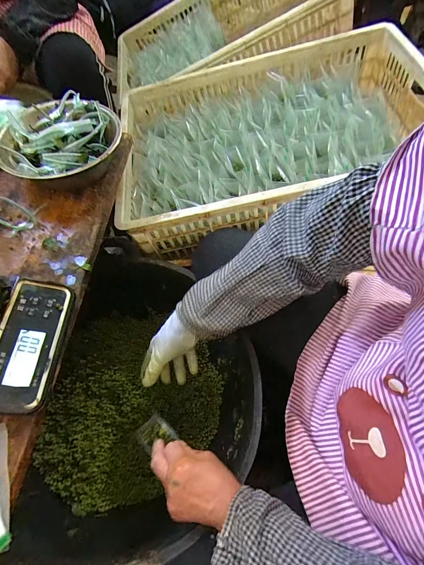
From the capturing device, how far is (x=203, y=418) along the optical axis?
0.526 m

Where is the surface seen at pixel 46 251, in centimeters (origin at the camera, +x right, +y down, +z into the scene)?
(-23.8, -4.5, 42.2)

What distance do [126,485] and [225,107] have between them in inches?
31.39

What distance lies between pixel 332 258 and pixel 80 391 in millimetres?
525

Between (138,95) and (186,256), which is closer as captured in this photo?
(186,256)

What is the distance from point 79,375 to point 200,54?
90.9 cm

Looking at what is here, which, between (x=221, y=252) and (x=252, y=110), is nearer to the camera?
(x=221, y=252)

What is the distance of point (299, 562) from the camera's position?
0.812 feet

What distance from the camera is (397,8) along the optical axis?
1915mm

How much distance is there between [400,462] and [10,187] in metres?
0.643

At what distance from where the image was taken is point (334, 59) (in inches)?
29.38

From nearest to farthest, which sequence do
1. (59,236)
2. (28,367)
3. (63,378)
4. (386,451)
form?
1. (386,451)
2. (28,367)
3. (59,236)
4. (63,378)

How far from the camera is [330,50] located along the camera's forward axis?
0.707 meters

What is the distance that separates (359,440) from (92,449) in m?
0.447

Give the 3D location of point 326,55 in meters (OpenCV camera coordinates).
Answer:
(0.286, -0.564, 0.718)

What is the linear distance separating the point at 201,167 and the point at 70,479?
2.031ft

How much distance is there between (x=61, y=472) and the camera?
50.1 centimetres

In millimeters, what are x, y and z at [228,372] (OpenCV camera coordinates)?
(30, 168, 536)

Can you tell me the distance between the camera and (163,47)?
92.6 cm

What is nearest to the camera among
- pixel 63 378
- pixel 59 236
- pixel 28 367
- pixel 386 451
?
pixel 386 451

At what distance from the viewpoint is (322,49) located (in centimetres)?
69.6

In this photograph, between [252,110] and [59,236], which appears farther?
[252,110]

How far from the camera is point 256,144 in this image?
0.586 metres
